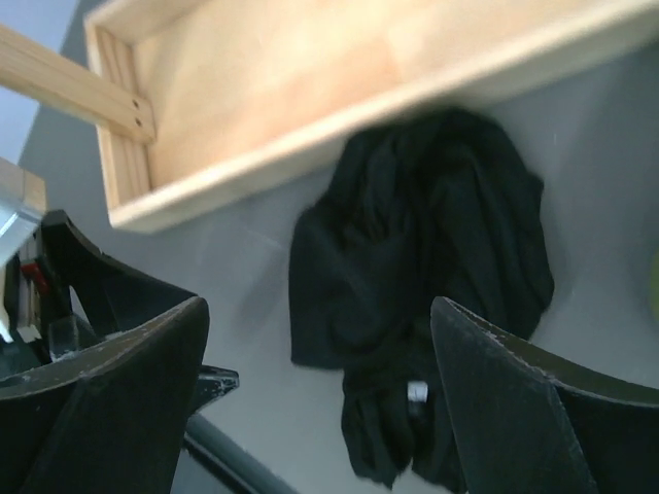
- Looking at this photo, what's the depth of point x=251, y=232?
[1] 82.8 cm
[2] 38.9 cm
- [2] 38.9 cm
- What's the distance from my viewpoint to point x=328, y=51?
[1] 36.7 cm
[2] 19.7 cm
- [1] 36.7 cm
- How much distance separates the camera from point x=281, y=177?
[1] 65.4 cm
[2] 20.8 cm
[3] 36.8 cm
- [3] 36.8 cm
